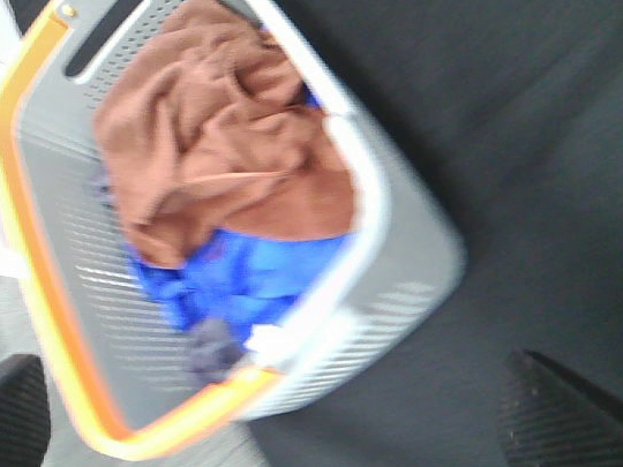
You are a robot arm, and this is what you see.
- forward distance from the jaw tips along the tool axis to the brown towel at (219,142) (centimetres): 40.0
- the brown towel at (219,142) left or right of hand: left
